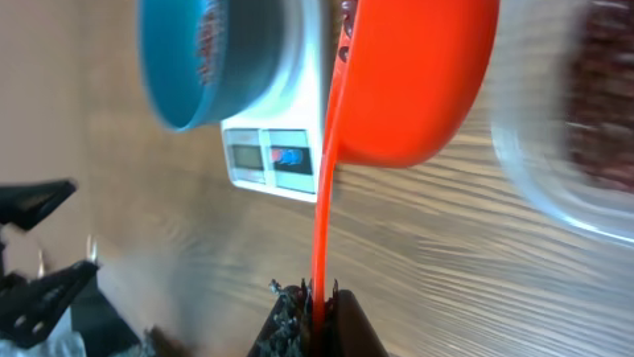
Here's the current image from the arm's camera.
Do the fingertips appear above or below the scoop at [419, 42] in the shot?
Below.
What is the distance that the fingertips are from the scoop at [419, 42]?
About 6.1 cm.
